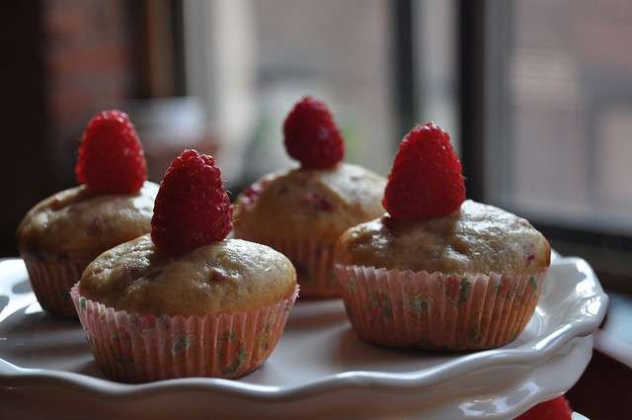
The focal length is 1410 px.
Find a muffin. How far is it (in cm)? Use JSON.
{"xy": [186, 289], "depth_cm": 31.6}
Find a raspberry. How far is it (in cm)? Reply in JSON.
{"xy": [191, 206], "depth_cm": 32.0}
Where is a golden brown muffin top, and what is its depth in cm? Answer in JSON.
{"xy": [188, 278], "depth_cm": 31.8}
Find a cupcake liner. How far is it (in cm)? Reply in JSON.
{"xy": [181, 340], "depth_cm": 31.6}
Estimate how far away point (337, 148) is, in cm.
40.7
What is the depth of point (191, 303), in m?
0.314
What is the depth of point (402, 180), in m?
0.345
